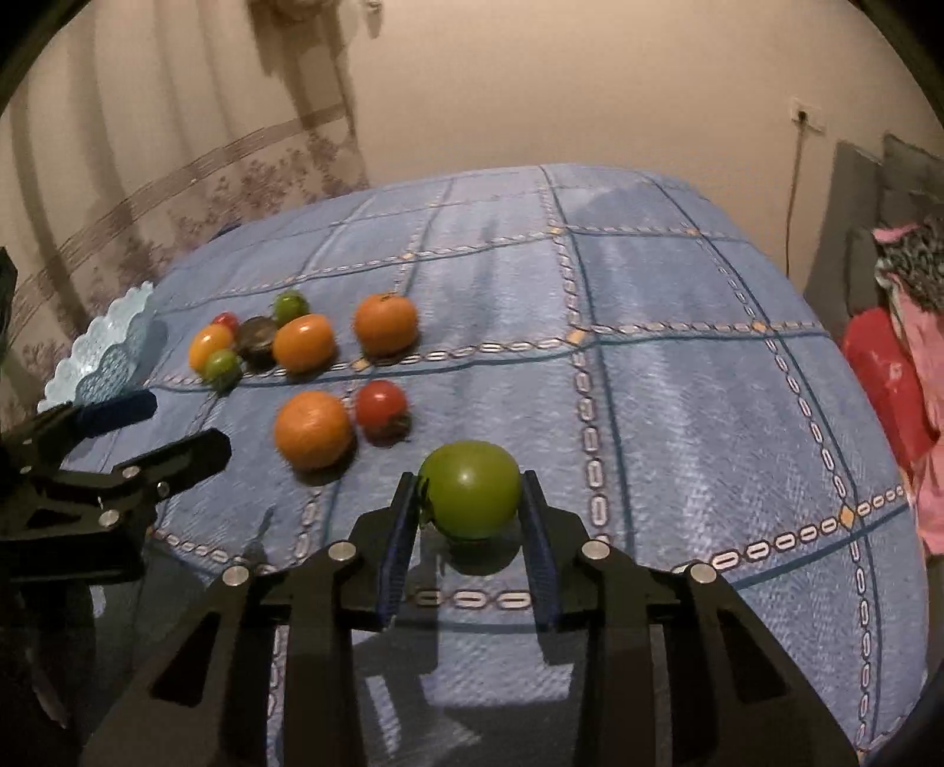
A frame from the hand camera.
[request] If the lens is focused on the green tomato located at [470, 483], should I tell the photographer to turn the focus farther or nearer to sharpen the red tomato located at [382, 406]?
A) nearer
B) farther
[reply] B
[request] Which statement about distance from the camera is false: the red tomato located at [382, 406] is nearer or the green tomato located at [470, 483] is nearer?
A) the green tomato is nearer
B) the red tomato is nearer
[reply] B
